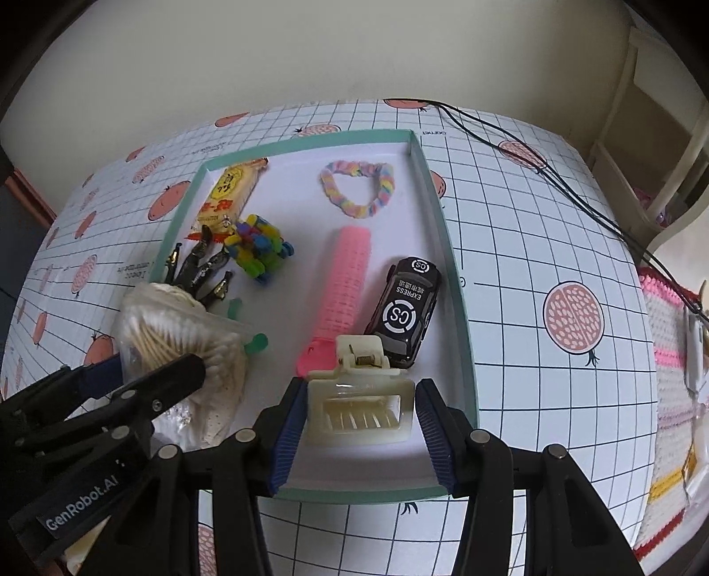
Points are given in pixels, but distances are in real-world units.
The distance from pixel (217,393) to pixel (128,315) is 2.8 inches.
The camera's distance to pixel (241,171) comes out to 8.5 inches.
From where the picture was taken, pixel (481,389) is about 6.1 inches away.
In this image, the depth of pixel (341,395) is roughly 4.6 inches.
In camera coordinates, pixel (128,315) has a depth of 4.5 inches.
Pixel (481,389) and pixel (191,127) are 23.8 inches apart.
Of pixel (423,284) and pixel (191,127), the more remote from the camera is pixel (191,127).
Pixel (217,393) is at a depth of 5.2 inches.
